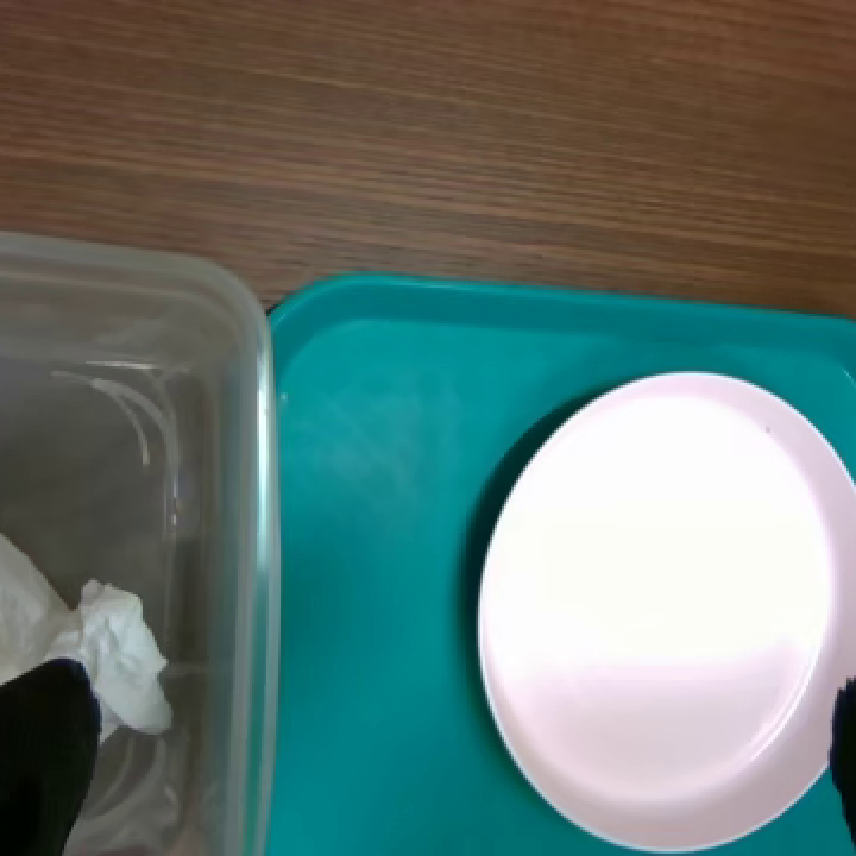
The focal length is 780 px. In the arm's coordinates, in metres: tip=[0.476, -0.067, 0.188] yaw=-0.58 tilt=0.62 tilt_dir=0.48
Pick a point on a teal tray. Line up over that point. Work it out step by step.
Teal tray: at (436, 369)
Where the gripper would land: (283, 561)
Offset right in the image ≈ 0.055 m
Offset up in the image ≈ 0.073 m
Image right, in the arm's axes = (cos(yaw), sin(yaw)) = (cos(-0.58), sin(-0.58)) = (0.836, -0.548)
Image up, in the arm's axes = (-sin(yaw), cos(yaw)) = (0.548, 0.836)
Move = offset right × image right + offset up × image up = 0.055 × (0.836, -0.548) + 0.073 × (0.548, 0.836) = (0.086, 0.031) m
New position = tip + move = (0.476, -0.067) + (0.086, 0.031) = (0.562, -0.036) m
Distance to move = √(0.086² + 0.031²) = 0.091 m
Lined up before the move (within 0.02 m)? 0.091 ≥ 0.02, so no
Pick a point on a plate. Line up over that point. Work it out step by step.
Plate: at (681, 605)
Where the gripper would land: (283, 561)
Offset right in the image ≈ 0.164 m
Offset up in the image ≈ -0.020 m
Image right, in the arm's axes = (cos(yaw), sin(yaw)) = (cos(-0.58), sin(-0.58)) = (0.836, -0.548)
Image up, in the arm's axes = (-sin(yaw), cos(yaw)) = (0.548, 0.836)
Move = offset right × image right + offset up × image up = 0.164 × (0.836, -0.548) + (-0.020) × (0.548, 0.836) = (0.126, -0.107) m
New position = tip + move = (0.476, -0.067) + (0.126, -0.107) = (0.602, -0.174) m
Distance to move = √(0.126² + (-0.107)²) = 0.165 m
Lined up before the move (within 0.02 m)? 0.165 ≥ 0.02, so no
